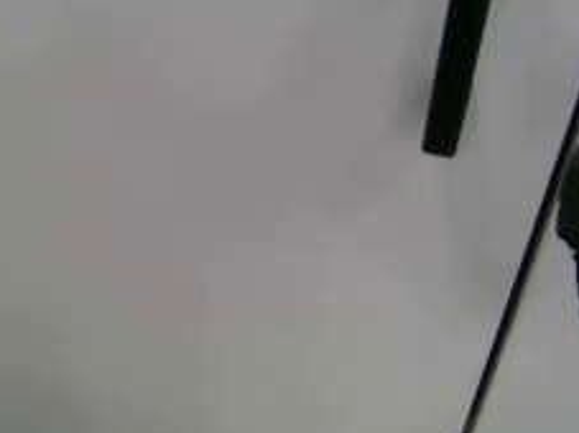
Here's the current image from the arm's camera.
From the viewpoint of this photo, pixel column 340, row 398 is 0.387 m away.
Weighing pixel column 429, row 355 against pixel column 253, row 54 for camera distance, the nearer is pixel column 253, row 54.
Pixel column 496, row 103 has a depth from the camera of 0.275 m.
